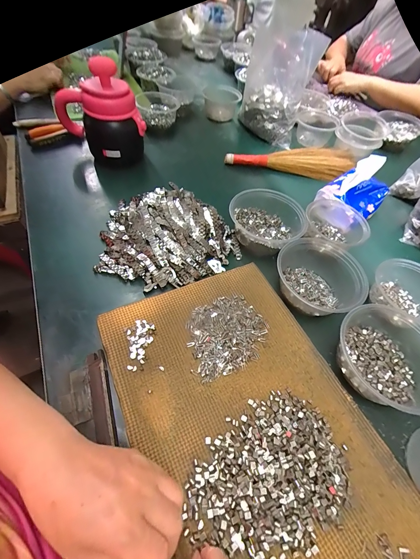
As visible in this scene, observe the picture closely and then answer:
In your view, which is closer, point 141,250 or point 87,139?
point 141,250

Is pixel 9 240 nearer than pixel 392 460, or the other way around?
pixel 392 460

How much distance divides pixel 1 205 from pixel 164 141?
1.365 ft

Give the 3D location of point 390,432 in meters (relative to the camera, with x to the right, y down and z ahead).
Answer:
(0.226, 0.192, 0.326)

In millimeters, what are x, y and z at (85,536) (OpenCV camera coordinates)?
(-87, 179, 180)

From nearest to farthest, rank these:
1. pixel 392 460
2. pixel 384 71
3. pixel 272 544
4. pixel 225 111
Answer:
pixel 272 544, pixel 392 460, pixel 225 111, pixel 384 71

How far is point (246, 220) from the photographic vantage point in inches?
19.49

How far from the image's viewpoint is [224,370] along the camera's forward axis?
337 millimetres

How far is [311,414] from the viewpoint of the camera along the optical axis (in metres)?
0.317

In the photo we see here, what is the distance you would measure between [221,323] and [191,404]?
113mm

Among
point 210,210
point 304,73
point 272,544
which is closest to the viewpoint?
point 272,544

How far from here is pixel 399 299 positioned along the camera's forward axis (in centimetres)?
42.9

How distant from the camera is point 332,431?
31.4 centimetres

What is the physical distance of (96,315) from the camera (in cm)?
36.7

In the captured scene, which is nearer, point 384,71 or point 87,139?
point 87,139

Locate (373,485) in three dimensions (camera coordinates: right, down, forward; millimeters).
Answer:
(180, 227, 286)

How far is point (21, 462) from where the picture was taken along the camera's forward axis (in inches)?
8.18

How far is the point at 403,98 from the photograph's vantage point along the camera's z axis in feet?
2.632

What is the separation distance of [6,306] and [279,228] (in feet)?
3.773

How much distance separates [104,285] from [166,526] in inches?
12.02

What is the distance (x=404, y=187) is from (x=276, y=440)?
631mm

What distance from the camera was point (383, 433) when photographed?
32.4cm

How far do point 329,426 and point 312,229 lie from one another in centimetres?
32.0
